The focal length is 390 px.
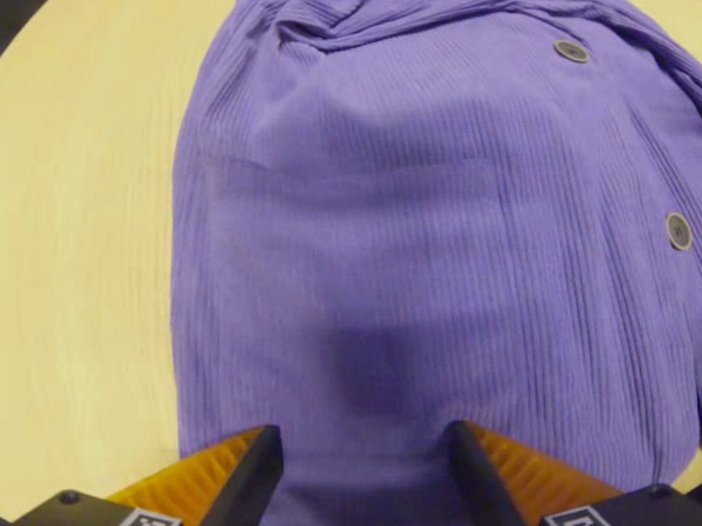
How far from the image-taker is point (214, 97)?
163mm

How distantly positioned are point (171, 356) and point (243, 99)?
0.468 ft

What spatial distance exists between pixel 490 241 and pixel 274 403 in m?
0.115

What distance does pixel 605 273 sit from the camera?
0.140 meters

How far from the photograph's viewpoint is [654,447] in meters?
0.113

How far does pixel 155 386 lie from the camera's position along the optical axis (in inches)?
5.79

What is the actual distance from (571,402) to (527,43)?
0.748 ft

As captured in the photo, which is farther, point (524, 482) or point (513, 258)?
point (513, 258)

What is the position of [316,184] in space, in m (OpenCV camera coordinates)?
(-0.015, -0.038, 0.158)

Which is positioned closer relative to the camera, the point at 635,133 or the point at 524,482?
the point at 524,482

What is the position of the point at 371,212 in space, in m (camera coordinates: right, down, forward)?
(0.008, -0.024, 0.154)

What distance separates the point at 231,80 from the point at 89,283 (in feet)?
0.456

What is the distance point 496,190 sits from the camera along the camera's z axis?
15.3cm

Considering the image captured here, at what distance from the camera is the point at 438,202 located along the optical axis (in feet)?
0.500

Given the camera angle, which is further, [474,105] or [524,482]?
[474,105]

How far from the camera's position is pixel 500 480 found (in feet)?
0.295

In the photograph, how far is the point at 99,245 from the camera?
0.548 feet
